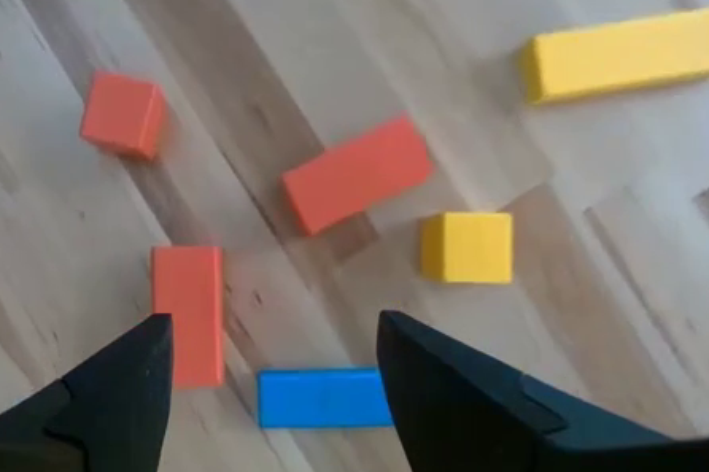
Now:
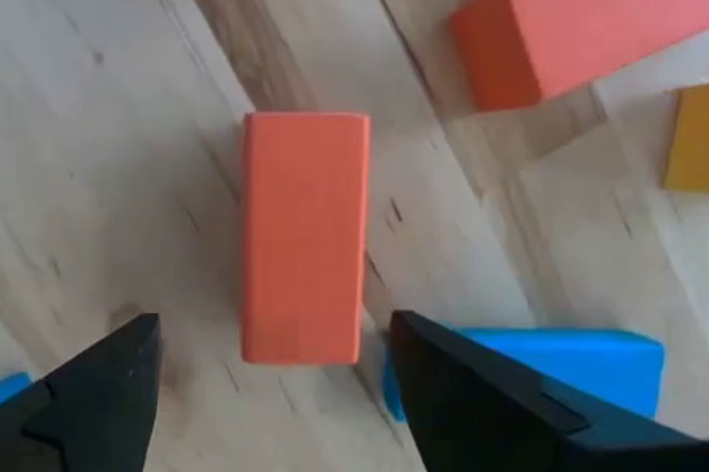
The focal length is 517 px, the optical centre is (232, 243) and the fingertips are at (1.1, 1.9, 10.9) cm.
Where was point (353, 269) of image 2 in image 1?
[213, 333]
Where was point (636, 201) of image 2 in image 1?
[406, 286]
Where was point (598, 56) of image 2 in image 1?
[341, 208]
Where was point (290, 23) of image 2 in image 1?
[187, 191]
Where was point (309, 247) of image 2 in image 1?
[188, 318]
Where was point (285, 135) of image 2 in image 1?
[172, 260]
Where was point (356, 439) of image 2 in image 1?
[244, 445]
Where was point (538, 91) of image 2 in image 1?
[308, 229]
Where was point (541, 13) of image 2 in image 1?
[303, 189]
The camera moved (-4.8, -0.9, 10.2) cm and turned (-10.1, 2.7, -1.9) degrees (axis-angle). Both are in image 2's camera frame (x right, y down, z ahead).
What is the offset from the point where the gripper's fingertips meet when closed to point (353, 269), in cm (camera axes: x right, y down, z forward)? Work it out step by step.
Same point in image 1: (213, 333)
Lens distortion: small
Corrected for the turn = (213, 333) rotated by (10.1, -2.7, 1.9) degrees = (188, 240)
Shift in x = 188 - 353 = -165 px
Pixels from centre = 188 - 232 = -44 px
Depth = (focal length × move right - pixels from centre × move ahead) / shift = (517 × (-4.8) - (-44) × 10.2) / (-165) = (-2481.6 - (-448.8)) / (-165) = -2032.8 / (-165) = 12.3 cm
Right of the camera = (x - centre x) × depth / focal length = (353 - 232) × 12.3 / 517 = 2.9 cm
Down from the camera = (y - centre y) × depth / focal length = (269 - 243) × 12.3 / 517 = 0.6 cm
From the fingertips = (right, down, depth) - fingertips = (2.9, 0.6, 12.3) - (1.1, 1.9, 10.9) = (1.8, -1.3, 1.4) cm
Between the fingers? no
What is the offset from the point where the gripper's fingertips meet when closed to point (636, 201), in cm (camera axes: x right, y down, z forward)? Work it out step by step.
Same point in image 1: (406, 286)
Lens distortion: small
Corrected for the turn = (406, 286) rotated by (10.1, -2.7, 1.9) degrees = (379, 200)
Shift in x = 379 - 636 = -257 px
Pixels from centre = 379 - 232 = 147 px
Depth = (focal length × move right - pixels from centre × move ahead) / shift = (517 × (-4.8) - 147 × 10.2) / (-257) = (-2481.6 - 1499.4) / (-257) = -3981 / (-257) = 15.5 cm
Right of the camera ≈ 12.3 cm
Down from the camera ≈ -1.3 cm
From the fingertips = (right, down, depth) - fingertips = (12.3, -1.3, 15.5) - (1.1, 1.9, 10.9) = (11.2, -3.2, 4.6) cm
Between the fingers? no
